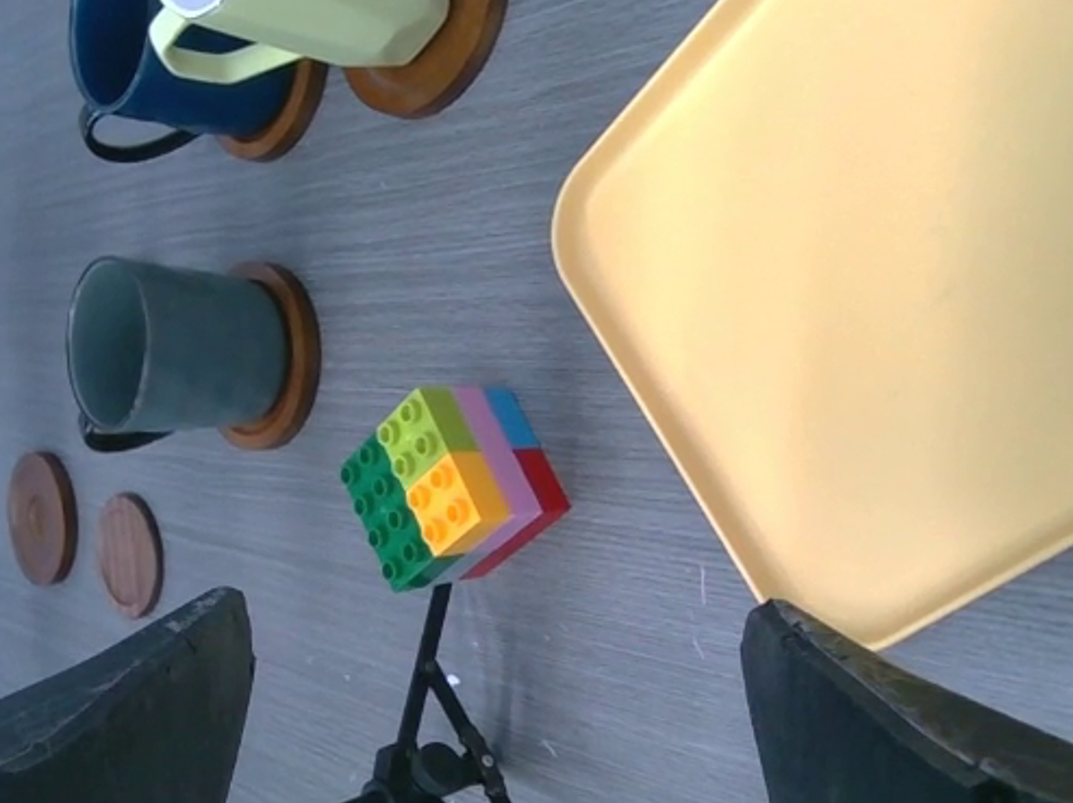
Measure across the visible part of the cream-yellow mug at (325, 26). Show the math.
Actual size: about 12.5 cm
Endpoints: (150, 26), (439, 26)
Size in the image = 439 - 150 = 289 px
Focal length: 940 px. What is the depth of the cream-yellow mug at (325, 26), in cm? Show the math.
Depth = focal length * actual size / size in the image = 940 * 12.5 / 289 = 40.7 cm
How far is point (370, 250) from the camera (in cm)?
48.7
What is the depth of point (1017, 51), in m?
0.284
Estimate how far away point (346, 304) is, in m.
0.502
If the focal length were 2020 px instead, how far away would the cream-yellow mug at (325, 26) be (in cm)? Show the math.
Depth = focal length * actual size / size in the image = 2020 * 12.5 / 289 = 87.4 cm
